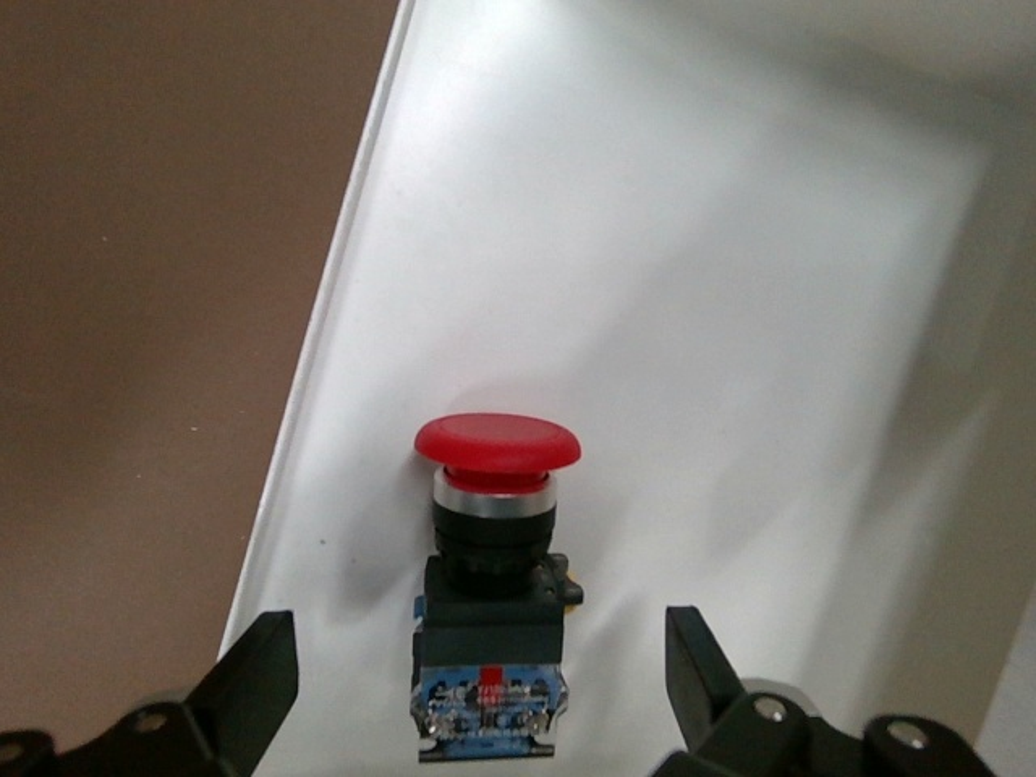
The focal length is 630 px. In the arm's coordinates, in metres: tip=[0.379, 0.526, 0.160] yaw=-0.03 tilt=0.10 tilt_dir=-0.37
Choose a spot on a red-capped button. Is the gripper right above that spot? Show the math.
Red-capped button: pixel (491, 591)
Spot straight below the gripper: (480, 619)
Error right in the picture ≈ 0.002 m
Error up in the picture ≈ 0.018 m
Picture right, in the arm's axes = (cos(yaw), sin(yaw)) = (cos(-0.03), sin(-0.03)) = (1.000, -0.030)
Picture up, in the arm's axes = (-sin(yaw), cos(yaw)) = (0.030, 1.000)
Move = error right * picture right + error up * picture up = 0.002 * (1.000, -0.030) + 0.018 * (0.030, 1.000) = (0.003, 0.018) m
New position = tip + move = (0.379, 0.526) + (0.003, 0.018) = (0.382, 0.544) m
Length of the move = sqrt(0.003^2 + 0.018^2) = 0.018 m
Lined up (within 0.02 m)? 0.018 < 0.02, so yes
